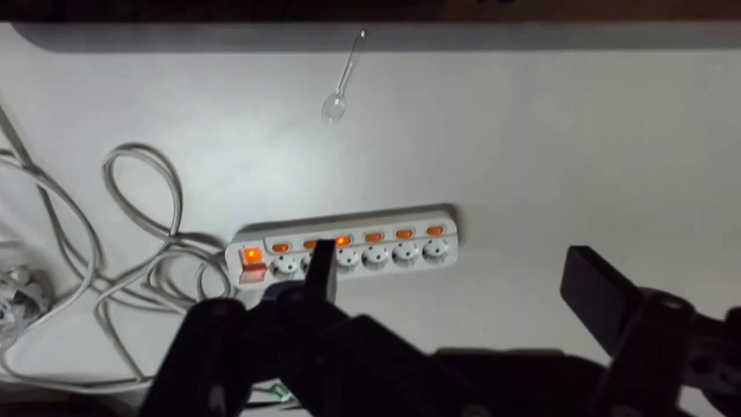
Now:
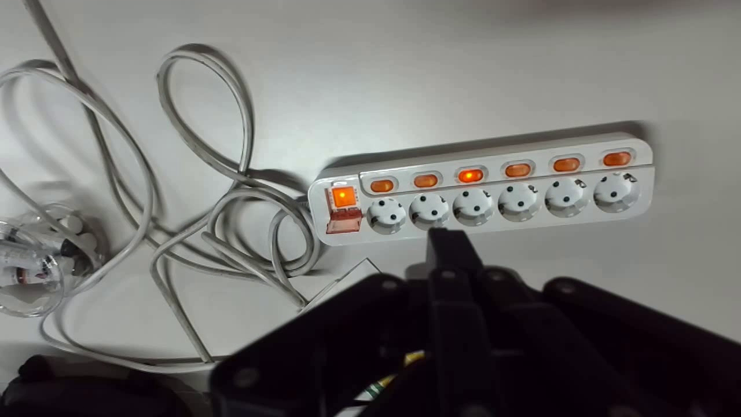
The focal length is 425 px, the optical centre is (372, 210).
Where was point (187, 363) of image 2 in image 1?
[123, 383]
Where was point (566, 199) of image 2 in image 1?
[407, 254]
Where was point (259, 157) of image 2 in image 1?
[186, 224]
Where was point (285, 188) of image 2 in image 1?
[207, 246]
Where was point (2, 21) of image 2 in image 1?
out of view
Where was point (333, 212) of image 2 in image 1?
[245, 265]
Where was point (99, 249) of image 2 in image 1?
[45, 295]
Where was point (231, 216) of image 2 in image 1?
[163, 267]
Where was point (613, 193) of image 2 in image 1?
[437, 250]
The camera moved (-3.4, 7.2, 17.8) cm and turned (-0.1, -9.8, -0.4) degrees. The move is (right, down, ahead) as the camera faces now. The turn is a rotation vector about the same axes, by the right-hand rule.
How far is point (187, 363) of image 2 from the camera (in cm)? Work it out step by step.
In image 1: (123, 383)
Lens distortion: small
Corrected for the turn = (123, 383) rotated by (0.1, 9.8, 0.4) degrees = (212, 367)
Disparity in x = 212 − 187 = 25 px
Pixels from centre = 212 − 372 = -160 px
Depth = (focal length × move right − pixels from centre × move ahead) ÷ disparity = (425 × (-3.4) − (-160) × 17.8) ÷ 25 = (-1445 − (-2848)) ÷ 25 = 1403 ÷ 25 = 56.1 cm
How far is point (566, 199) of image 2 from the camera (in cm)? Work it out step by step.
In image 1: (407, 254)
Lens distortion: small
Corrected for the turn = (407, 254) rotated by (0.1, 9.8, 0.4) degrees = (482, 255)
Disparity in x = 482 − 566 = -84 px
Pixels from centre = 482 − 372 = 110 px
Depth = (focal length × move right − pixels from centre × move ahead) ÷ disparity = (425 × (-3.4) − 110 × 17.8) ÷ (-84) = (-1445 − 1958) ÷ (-84) = -3403 ÷ (-84) = 40.5 cm
